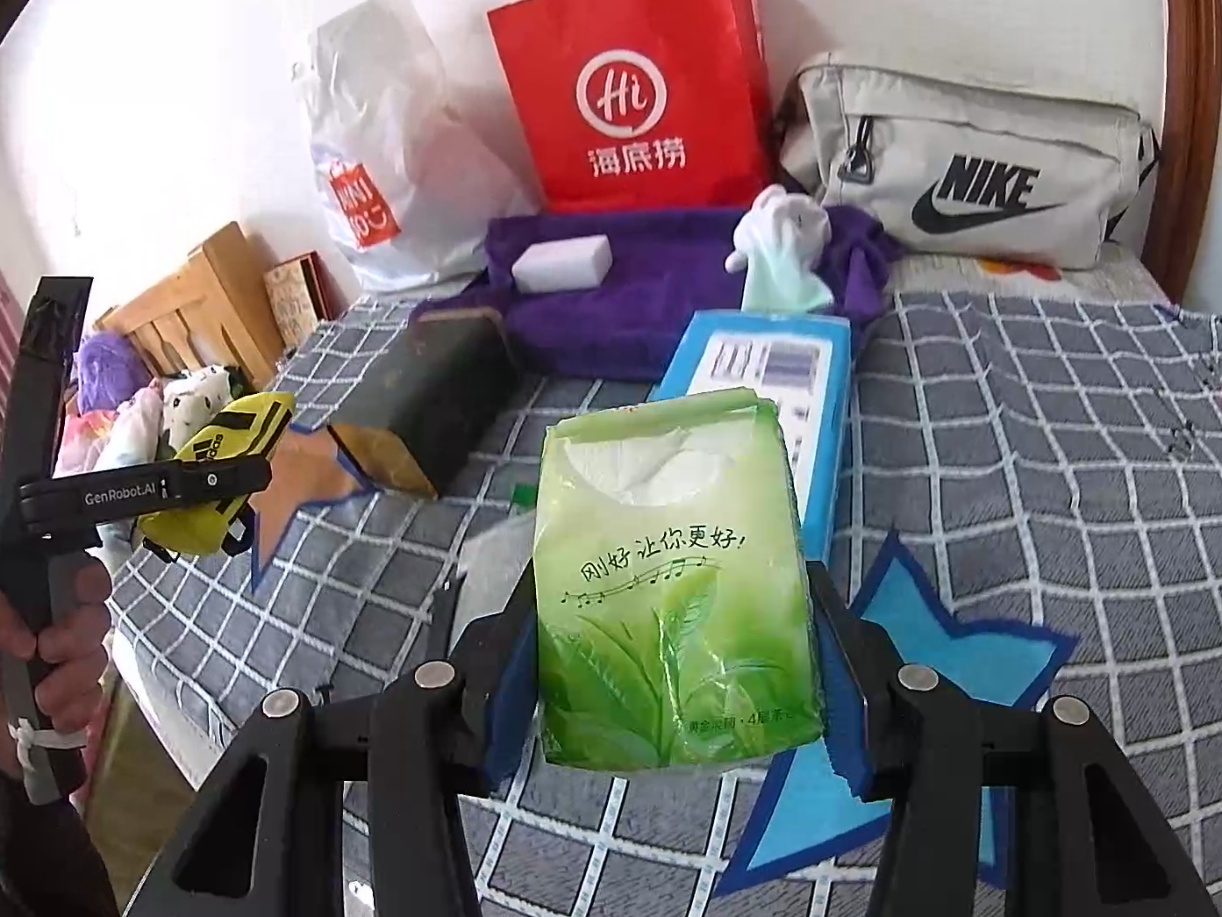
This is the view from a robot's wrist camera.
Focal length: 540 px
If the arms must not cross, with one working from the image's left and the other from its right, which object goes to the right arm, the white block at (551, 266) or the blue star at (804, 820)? the blue star
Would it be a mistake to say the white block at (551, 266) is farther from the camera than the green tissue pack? no
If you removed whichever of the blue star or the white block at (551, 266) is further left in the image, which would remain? the blue star
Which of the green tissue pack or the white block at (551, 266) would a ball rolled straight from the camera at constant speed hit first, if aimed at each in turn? the green tissue pack
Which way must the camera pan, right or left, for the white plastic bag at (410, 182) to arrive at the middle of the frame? left
